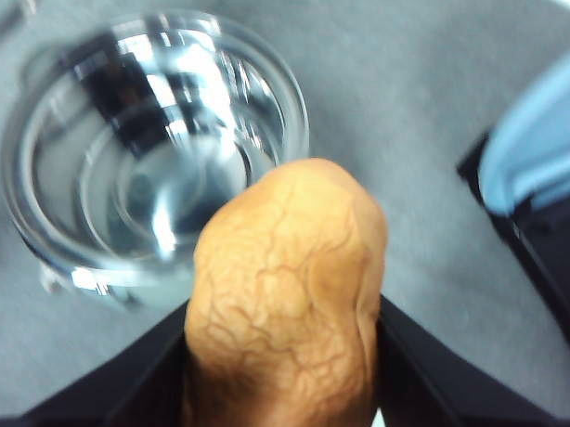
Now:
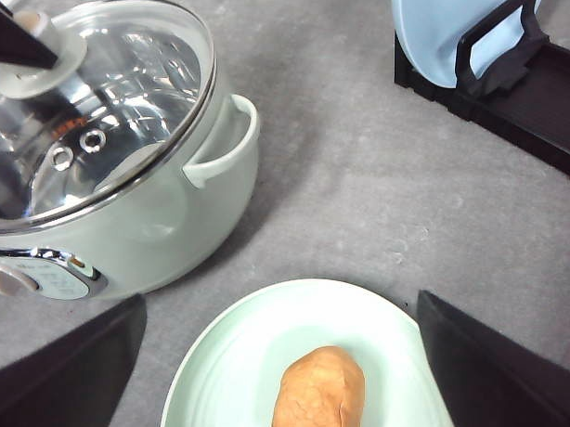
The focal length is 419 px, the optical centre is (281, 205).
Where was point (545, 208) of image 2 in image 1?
[533, 357]
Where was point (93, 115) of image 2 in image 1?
[161, 105]
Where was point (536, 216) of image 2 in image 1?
[522, 362]
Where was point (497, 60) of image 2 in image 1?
[557, 198]
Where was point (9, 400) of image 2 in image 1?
on the gripper
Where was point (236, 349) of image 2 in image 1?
hidden
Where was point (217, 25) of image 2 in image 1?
[306, 18]
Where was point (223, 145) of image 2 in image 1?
hidden
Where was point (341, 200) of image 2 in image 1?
hidden
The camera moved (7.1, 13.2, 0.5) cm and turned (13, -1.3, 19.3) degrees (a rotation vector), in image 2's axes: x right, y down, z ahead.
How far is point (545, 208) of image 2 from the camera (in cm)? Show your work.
In image 1: (533, 357)
Lens distortion: small
With the camera's turn undone = (533, 357) rotated by (-13, 1.3, -19.3) degrees = (627, 368)
Disparity in y = 368 - 208 = 160 px
Pixels from centre = 368 - 205 = 163 px
Depth = (focal length × move down - pixels from centre × move ahead) / disparity = (419 × 13.2 - 163 × 0.5) / 160 = (5530.8 - 81.5) / 160 = 5449.3 / 160 = 34.1 cm
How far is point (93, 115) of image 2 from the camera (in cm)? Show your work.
In image 1: (161, 105)
Lens distortion: small
With the camera's turn undone = (161, 105) rotated by (-13, 1.3, -19.3) degrees = (163, 243)
Disparity in y = 243 - 115 = 128 px
Pixels from centre = 243 - 205 = 38 px
Depth = (focal length × move down - pixels from centre × move ahead) / disparity = (419 × 13.2 - 38 × 0.5) / 128 = (5530.8 - 19) / 128 = 5511.8 / 128 = 43.1 cm
